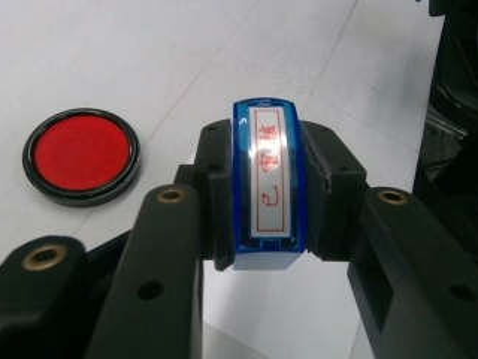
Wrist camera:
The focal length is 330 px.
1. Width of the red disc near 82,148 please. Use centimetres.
5.6 centimetres.
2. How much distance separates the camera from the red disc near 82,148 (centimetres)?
20.7 centimetres.
